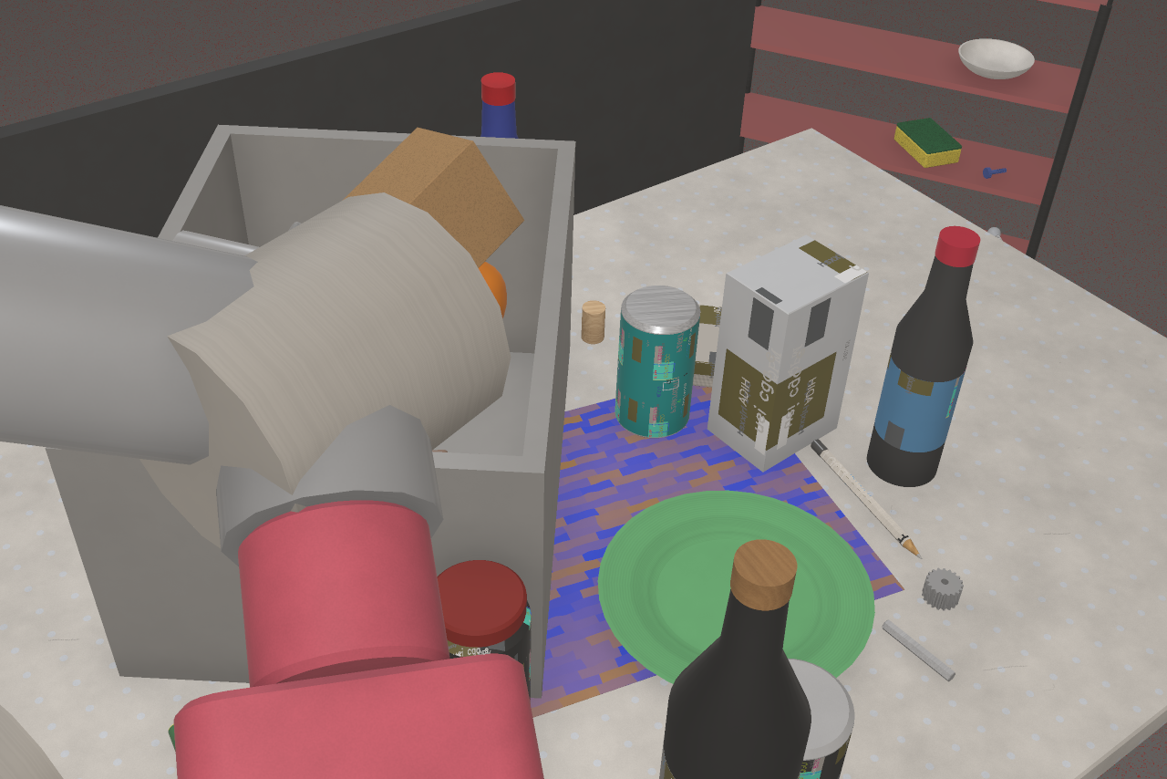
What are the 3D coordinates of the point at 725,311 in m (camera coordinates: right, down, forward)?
(0.115, -0.063, 1.045)

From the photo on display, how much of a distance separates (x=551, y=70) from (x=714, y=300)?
1.158 feet

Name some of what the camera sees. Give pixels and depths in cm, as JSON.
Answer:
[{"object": "can", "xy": [656, 360], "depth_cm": 106.1}, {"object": "box", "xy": [784, 350], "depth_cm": 100.9}]

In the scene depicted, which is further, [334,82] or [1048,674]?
[334,82]

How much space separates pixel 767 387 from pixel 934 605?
21.3cm

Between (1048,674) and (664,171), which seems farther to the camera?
(664,171)

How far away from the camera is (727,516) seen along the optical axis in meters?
1.037

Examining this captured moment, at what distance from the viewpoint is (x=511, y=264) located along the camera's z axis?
114.0 centimetres

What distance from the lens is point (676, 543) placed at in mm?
1019

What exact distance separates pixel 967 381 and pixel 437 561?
596mm

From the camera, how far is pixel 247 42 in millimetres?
3788

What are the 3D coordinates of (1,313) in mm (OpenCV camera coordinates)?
(-193, -25, 427)

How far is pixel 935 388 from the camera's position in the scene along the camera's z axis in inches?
39.94

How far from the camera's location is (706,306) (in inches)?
48.19

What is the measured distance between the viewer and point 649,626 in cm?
95.0

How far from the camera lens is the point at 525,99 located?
144.1 centimetres

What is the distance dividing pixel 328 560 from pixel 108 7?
155.30 inches

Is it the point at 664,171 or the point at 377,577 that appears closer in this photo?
the point at 377,577
